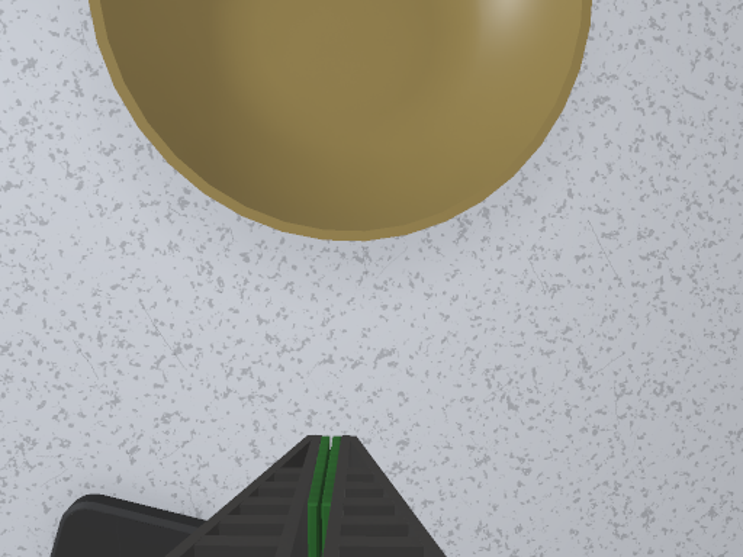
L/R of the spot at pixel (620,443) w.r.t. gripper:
right
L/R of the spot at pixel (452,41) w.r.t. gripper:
right
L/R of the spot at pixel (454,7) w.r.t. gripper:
right
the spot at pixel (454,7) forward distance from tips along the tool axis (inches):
2
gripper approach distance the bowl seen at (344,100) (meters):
0.05
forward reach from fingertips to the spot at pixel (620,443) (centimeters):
6
